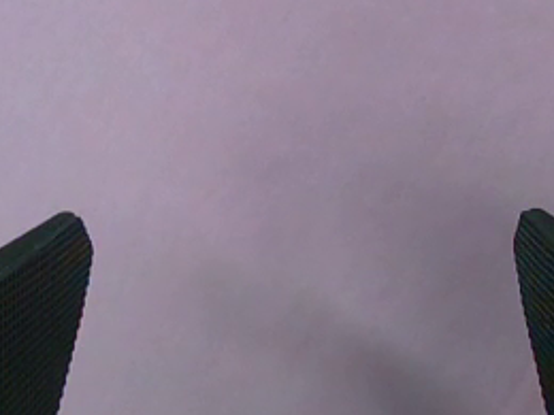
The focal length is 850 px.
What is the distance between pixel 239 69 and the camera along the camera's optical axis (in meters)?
0.223

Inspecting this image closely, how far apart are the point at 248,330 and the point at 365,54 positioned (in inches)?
3.03

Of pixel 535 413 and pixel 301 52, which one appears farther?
pixel 301 52

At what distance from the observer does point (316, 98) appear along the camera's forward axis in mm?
215

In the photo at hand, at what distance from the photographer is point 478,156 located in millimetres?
200

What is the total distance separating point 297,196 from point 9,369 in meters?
0.109

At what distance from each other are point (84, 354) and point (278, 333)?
0.057 meters

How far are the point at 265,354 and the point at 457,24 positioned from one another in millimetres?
96

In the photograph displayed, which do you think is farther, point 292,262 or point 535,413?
point 292,262

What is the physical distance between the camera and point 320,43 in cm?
21.5

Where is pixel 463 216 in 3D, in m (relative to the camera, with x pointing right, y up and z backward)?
(0.045, -0.002, -0.202)

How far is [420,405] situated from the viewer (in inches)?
8.08

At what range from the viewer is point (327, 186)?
0.702ft

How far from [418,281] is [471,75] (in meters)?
0.052

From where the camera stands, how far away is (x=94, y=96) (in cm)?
23.9

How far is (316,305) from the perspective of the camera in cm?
21.5

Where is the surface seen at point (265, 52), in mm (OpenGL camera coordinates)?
(-3, 41, -220)

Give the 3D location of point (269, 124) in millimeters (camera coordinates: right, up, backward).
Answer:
(-2, 22, -220)

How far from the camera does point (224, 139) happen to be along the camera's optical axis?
0.735 feet

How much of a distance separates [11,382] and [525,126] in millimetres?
129
